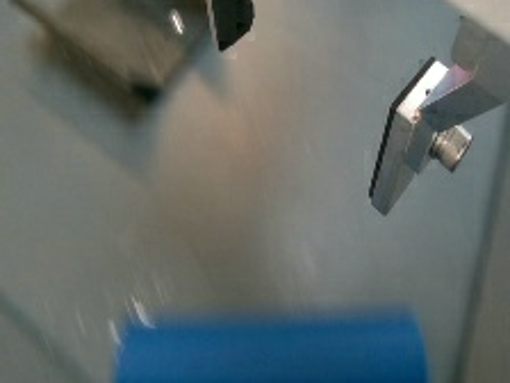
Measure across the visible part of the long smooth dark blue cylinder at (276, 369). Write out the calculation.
Physical span ≈ 14.7 cm
Opposite edges: (117, 379), (423, 361)
Span in pixels = √((423 - 117)² + (379 - 361)²) = 307 px
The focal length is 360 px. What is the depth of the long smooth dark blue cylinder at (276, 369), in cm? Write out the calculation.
Depth = focal length · physical span / span in pixels = 360 · 14.7 / 307 = 17.2 cm
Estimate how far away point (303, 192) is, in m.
0.256
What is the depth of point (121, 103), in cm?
27.4
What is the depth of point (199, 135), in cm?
26.9
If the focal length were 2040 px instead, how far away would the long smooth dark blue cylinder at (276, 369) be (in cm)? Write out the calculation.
Depth = focal length · physical span / span in pixels = 2040 · 14.7 / 307 = 97.7 cm
